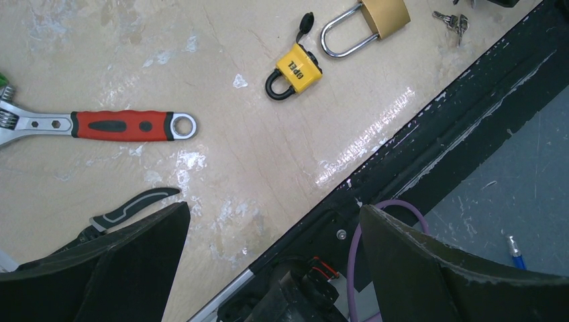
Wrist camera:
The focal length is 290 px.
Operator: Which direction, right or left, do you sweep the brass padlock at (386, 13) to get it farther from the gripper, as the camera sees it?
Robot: Right.
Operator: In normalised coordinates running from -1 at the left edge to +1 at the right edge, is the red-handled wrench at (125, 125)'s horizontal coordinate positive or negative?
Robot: Negative.
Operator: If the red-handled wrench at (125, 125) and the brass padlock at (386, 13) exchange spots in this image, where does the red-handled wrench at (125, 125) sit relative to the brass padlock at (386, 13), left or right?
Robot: Right.
